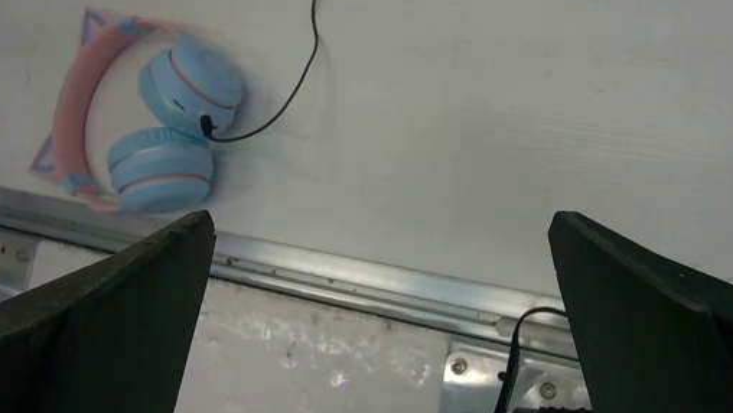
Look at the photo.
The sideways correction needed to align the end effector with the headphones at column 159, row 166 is 17.1 cm left.
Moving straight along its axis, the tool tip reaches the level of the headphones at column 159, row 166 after 19.0 cm.
